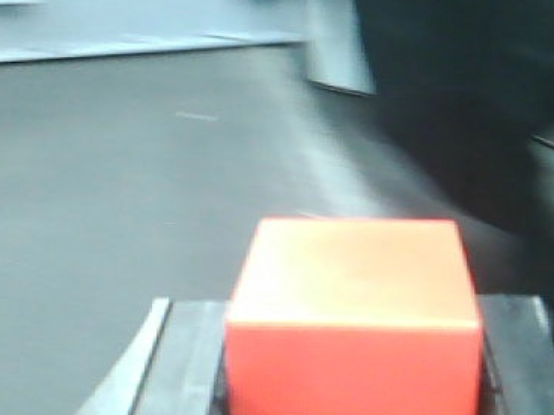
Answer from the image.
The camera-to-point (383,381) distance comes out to 9.2 cm.
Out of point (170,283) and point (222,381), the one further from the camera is point (170,283).
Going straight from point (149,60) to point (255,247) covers 80.5 cm.
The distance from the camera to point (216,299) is 50.8 cm.
